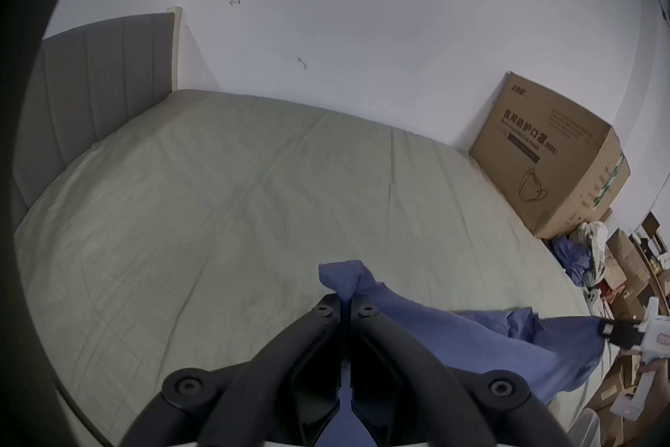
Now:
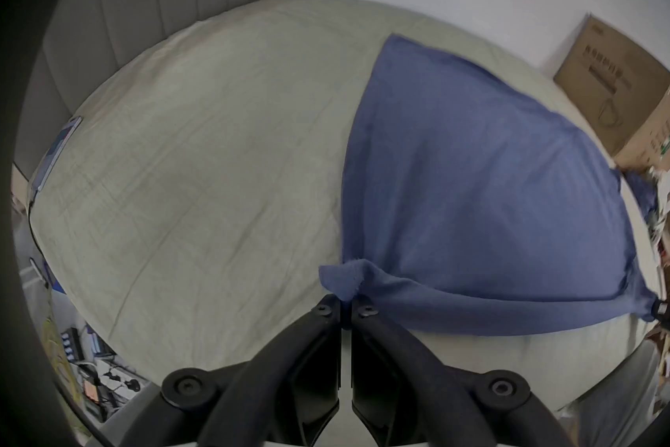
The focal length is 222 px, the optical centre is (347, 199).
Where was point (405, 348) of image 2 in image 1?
on the gripper
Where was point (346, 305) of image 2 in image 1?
on the gripper
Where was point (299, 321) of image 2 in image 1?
on the gripper
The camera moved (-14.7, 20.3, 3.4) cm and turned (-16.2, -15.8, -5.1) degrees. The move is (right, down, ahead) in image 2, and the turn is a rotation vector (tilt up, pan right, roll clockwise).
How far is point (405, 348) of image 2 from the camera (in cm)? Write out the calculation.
Same point in image 1: it moves with the camera, so can't triangulate
Estimated depth ≈ 6.3 cm
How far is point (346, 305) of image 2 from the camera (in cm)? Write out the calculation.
Same point in image 1: it moves with the camera, so can't triangulate
Estimated depth ≈ 10.1 cm
